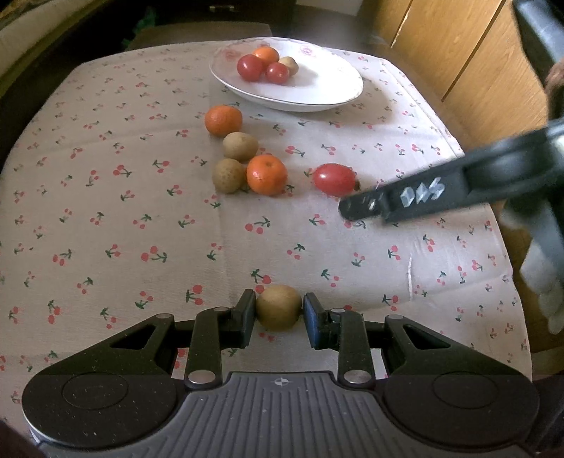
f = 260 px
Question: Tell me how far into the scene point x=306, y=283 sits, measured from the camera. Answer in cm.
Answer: Maybe 18.7 cm.

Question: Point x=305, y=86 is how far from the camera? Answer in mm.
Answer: The depth is 293 mm.

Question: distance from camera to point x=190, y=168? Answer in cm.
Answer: It's about 21.3 cm away.

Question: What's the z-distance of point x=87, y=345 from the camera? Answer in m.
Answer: Around 0.134 m.

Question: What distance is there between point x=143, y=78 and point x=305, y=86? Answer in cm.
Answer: It comes to 21.7 cm.

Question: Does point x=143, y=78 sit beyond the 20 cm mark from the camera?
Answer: Yes

